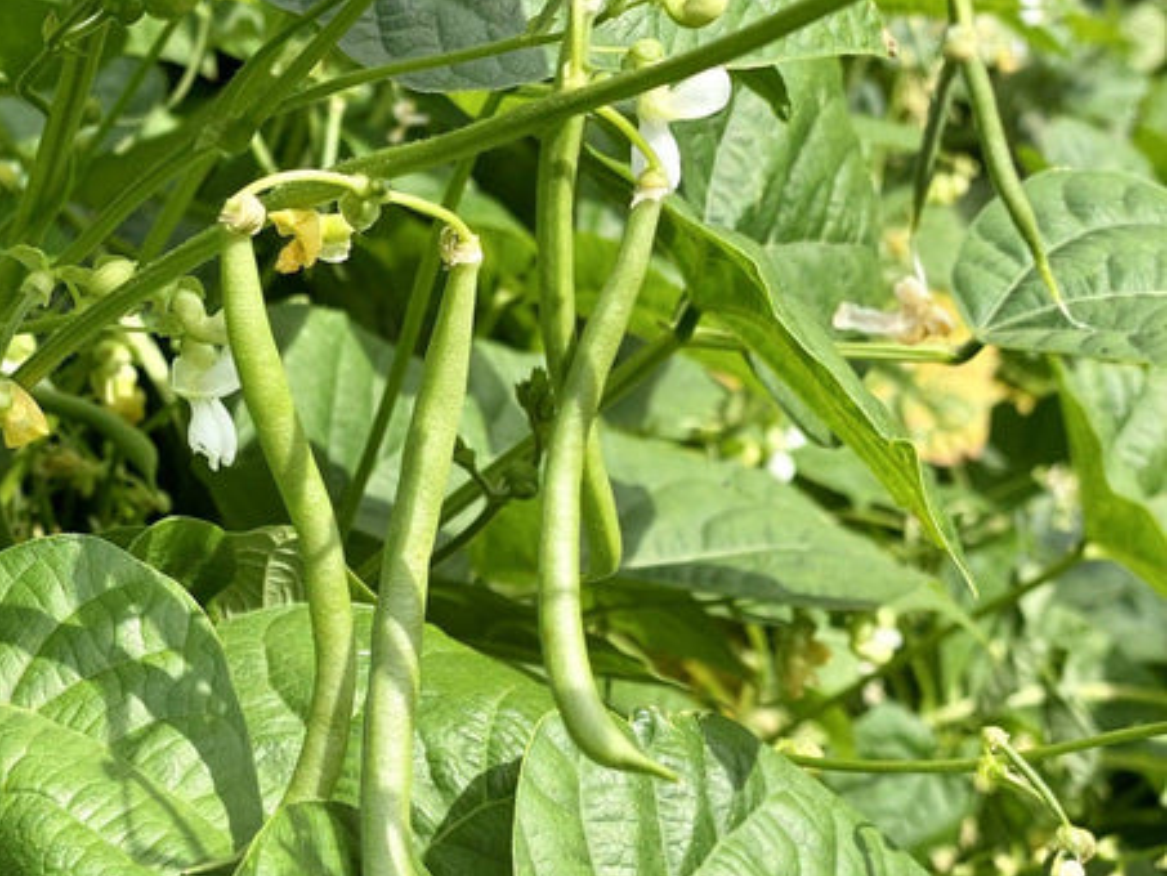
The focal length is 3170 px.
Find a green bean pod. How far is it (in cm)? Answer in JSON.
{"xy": [400, 696], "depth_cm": 47.5}
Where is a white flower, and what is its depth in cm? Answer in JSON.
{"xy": [671, 114], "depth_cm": 51.2}
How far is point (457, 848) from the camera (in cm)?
55.3
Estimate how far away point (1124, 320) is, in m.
0.646
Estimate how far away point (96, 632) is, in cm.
50.6
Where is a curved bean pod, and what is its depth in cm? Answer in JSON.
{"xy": [300, 514], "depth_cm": 48.3}
